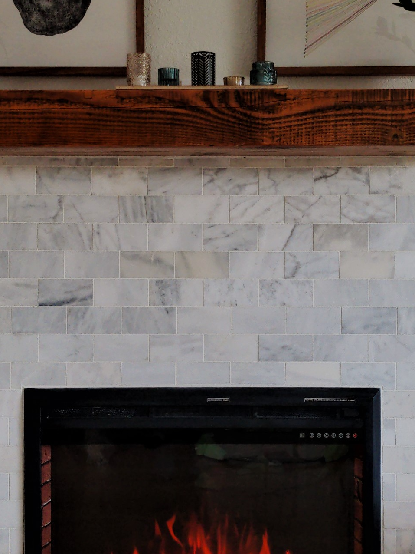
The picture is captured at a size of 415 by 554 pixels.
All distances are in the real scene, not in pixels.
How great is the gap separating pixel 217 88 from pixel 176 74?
14cm

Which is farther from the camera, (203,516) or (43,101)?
(203,516)

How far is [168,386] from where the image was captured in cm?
200

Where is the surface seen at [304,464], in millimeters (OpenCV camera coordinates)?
(259, 500, 2038)

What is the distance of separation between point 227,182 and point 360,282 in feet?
1.43

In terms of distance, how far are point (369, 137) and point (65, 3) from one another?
2.80 ft

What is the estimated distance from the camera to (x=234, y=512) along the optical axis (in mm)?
2052

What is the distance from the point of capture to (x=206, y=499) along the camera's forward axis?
205cm

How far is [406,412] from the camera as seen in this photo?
79.2 inches

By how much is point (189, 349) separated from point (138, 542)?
1.79 ft

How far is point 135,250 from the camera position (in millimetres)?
1987

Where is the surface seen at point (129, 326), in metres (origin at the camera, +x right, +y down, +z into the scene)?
(-0.21, 0.13, 2.00)

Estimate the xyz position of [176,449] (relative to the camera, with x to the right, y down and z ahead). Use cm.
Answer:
(-8, 46, 203)

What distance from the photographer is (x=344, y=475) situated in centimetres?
204

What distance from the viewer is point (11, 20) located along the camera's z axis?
6.33ft

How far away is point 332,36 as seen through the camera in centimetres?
194

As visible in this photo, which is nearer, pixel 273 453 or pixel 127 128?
pixel 127 128

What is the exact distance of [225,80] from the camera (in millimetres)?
1770

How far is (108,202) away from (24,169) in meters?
0.23

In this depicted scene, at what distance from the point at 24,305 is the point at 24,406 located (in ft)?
0.88
